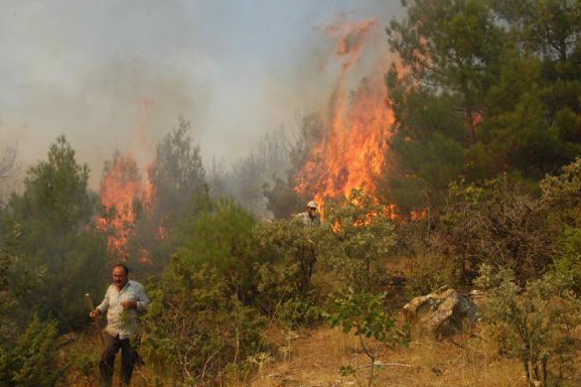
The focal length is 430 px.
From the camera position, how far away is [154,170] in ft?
103

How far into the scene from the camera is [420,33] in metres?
14.5

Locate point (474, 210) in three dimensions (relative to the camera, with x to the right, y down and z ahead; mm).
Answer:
(3767, 341, 8855)

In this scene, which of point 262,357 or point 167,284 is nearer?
point 262,357

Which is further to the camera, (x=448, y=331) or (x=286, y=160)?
(x=286, y=160)

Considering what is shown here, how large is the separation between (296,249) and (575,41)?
1108cm

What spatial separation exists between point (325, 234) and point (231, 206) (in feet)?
7.56

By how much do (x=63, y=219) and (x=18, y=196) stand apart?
2.20 metres

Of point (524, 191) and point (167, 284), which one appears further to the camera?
point (524, 191)

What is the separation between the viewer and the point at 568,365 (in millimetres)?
4716

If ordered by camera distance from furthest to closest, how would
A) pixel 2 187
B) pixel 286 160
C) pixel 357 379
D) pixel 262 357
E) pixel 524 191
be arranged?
pixel 286 160 > pixel 2 187 > pixel 524 191 > pixel 262 357 > pixel 357 379

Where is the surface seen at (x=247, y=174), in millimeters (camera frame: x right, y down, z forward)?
(-5140, -2206, 51409)

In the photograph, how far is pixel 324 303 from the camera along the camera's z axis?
27.6 ft

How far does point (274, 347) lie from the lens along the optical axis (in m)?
6.95

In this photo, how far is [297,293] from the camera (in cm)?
838

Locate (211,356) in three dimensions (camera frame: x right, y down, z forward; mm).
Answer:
(-1082, 2241, 5956)

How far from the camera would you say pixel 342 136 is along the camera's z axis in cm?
2175

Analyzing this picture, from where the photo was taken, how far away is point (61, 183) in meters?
12.8

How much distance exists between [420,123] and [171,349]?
10.3 meters

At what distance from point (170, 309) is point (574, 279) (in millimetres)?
6062

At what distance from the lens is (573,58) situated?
42.8 ft

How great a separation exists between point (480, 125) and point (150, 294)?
1016 centimetres

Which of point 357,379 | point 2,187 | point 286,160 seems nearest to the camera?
point 357,379
